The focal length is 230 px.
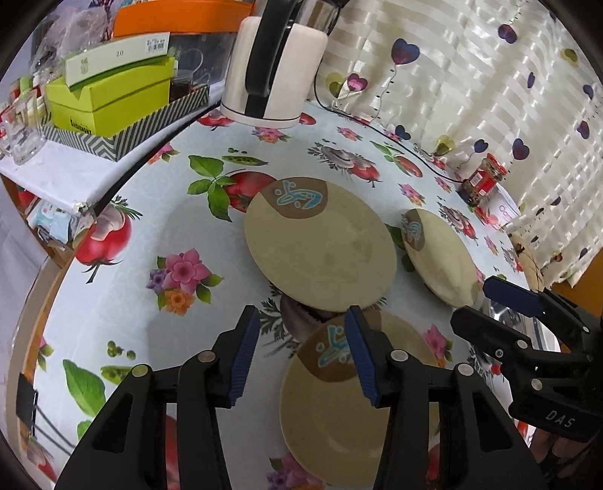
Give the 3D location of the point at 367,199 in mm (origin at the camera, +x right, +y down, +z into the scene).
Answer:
(88, -70, 287)

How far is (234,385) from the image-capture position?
0.069m

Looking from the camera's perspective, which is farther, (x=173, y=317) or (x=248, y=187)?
(x=248, y=187)

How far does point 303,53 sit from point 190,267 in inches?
12.20

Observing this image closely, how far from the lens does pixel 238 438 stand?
4.43 inches

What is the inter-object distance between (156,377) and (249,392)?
0.084m

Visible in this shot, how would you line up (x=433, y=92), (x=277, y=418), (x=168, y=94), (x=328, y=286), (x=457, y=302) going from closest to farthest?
1. (x=277, y=418)
2. (x=328, y=286)
3. (x=457, y=302)
4. (x=168, y=94)
5. (x=433, y=92)

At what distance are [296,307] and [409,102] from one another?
50.9 centimetres

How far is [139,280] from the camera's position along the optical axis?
0.487 ft

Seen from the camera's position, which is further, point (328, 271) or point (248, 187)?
point (248, 187)

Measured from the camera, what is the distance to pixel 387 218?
11.04 inches

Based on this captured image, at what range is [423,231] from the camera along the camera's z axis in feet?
0.901

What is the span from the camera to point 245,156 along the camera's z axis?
0.865 feet

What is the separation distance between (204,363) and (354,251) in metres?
0.176

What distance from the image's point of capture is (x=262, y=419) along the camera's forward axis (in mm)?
125

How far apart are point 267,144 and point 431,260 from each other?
26.2 cm

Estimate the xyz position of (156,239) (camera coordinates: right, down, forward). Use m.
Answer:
(-0.122, -0.012, 0.171)

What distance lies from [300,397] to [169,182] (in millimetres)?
229

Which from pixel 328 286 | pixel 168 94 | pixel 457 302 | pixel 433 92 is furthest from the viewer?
pixel 433 92

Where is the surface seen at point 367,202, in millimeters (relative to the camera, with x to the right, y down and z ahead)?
(86, -64, 283)

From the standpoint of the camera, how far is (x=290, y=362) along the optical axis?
5.58 inches

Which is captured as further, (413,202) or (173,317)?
(413,202)

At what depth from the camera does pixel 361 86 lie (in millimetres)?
423
